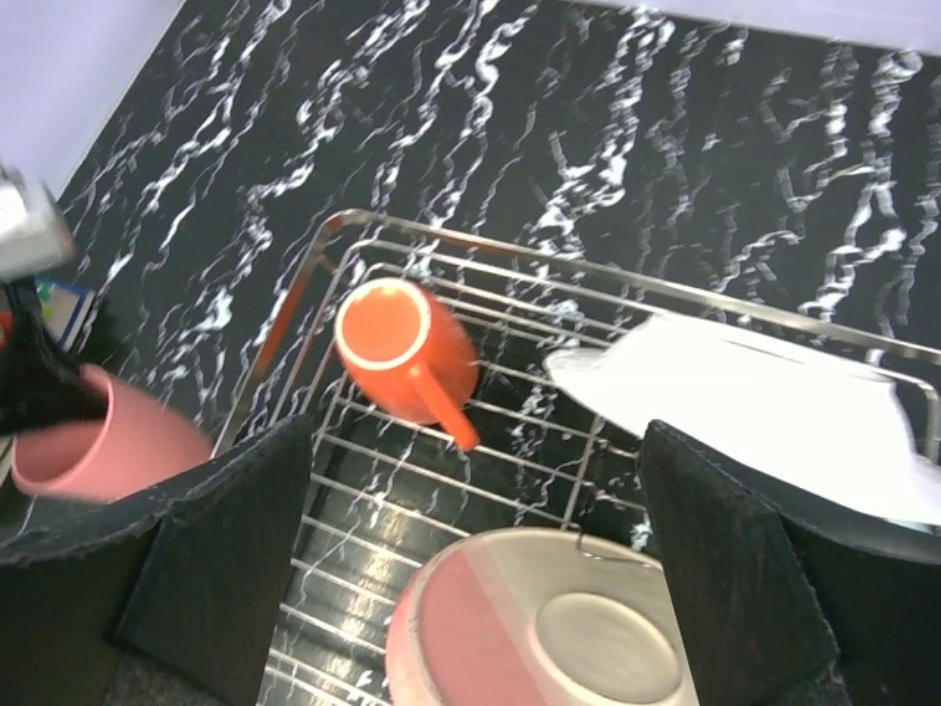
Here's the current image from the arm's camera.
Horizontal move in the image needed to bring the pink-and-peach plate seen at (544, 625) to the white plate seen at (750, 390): right.
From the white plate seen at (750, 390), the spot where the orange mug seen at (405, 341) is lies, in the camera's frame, 154 mm left, 23 mm up and 97 mm forward.
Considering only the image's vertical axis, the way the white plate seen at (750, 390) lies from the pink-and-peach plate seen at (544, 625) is up.
